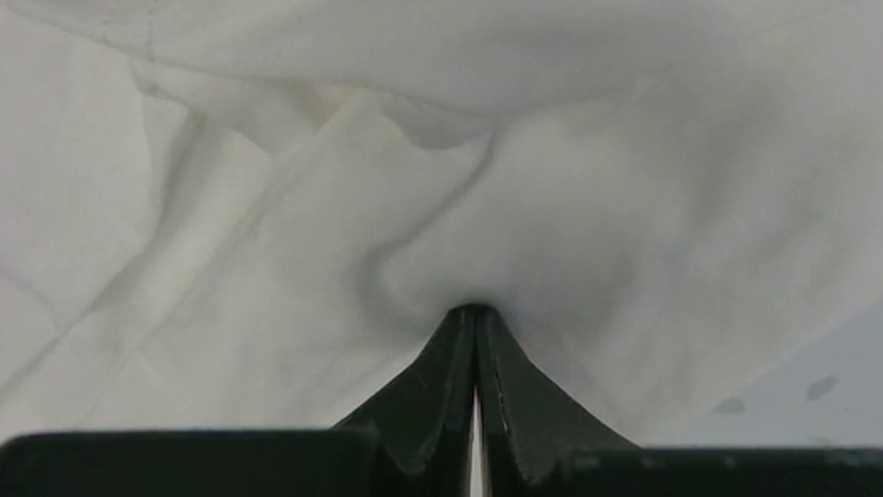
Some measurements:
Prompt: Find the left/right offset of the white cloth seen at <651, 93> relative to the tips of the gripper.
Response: 3.3 centimeters to the right

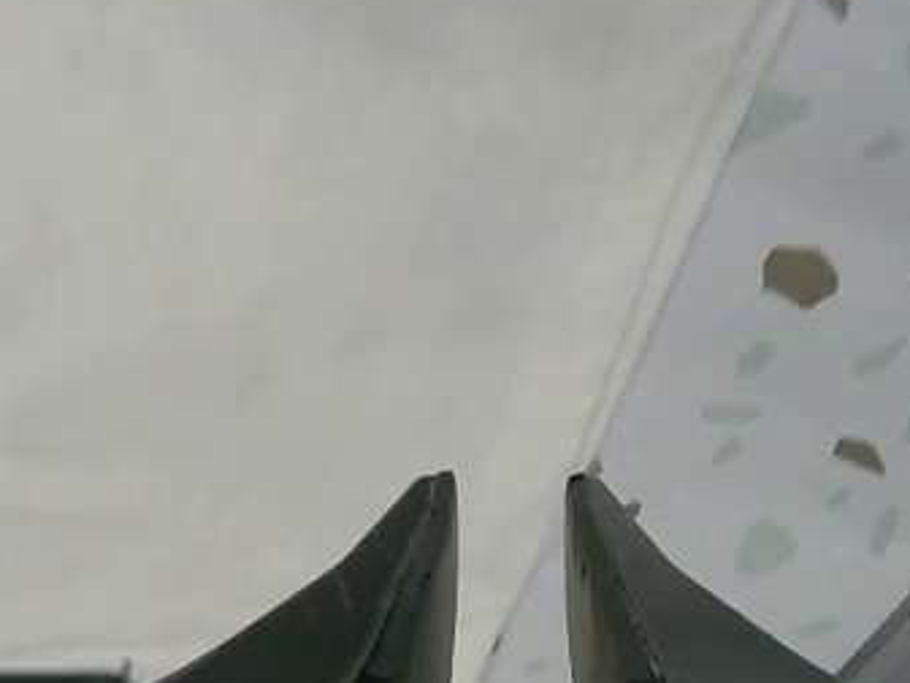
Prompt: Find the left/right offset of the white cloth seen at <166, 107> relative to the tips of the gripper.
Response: 6.8 centimeters to the left

